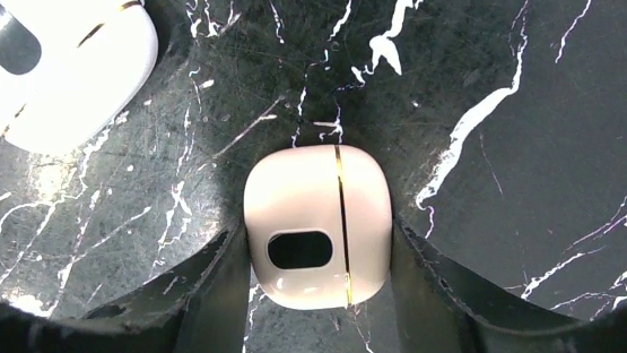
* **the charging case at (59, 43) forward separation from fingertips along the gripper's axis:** 1.1cm
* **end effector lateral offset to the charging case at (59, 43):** 6.4cm to the left
